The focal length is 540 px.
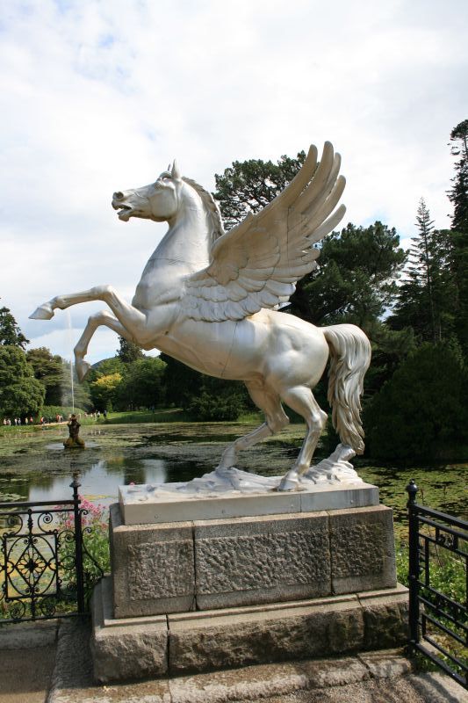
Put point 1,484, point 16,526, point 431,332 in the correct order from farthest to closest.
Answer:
1. point 431,332
2. point 1,484
3. point 16,526

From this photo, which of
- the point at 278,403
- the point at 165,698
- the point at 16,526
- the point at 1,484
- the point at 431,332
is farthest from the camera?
the point at 431,332

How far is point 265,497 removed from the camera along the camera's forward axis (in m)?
3.12

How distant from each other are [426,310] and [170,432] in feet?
45.0

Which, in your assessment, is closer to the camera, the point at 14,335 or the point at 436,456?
the point at 436,456

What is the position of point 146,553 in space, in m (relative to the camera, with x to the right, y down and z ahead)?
(-0.47, 1.07, 2.88)

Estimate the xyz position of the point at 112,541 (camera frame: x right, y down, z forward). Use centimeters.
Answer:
(-65, 102, 291)

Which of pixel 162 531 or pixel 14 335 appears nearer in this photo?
pixel 162 531

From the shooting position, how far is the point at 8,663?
9.99 feet

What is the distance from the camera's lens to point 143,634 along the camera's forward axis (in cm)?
275

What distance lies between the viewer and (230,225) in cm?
1906

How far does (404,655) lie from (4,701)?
209cm

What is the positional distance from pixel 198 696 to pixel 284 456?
10982mm

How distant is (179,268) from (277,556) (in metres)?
1.82

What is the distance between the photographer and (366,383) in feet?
59.4

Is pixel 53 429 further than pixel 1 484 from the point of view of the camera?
Yes

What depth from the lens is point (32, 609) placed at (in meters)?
3.48

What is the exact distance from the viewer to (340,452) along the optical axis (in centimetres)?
363

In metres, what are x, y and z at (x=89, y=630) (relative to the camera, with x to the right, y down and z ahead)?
(-0.90, 1.72, 3.35)

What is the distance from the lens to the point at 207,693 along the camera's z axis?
2.64 m

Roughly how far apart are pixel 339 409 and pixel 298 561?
104 cm

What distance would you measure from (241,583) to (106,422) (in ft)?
99.6

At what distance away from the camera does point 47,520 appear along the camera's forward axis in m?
3.90
